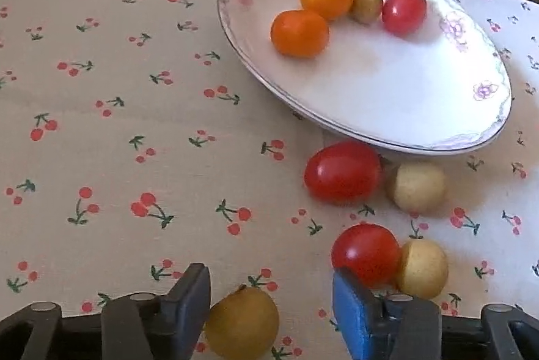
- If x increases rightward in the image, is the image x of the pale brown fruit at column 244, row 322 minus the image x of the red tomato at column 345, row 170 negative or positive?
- negative
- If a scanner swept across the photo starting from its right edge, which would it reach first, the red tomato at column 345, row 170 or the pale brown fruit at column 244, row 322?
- the red tomato
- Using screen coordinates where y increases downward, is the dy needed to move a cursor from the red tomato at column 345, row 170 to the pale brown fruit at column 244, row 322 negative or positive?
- positive
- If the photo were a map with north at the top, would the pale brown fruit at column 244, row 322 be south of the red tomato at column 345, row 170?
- yes
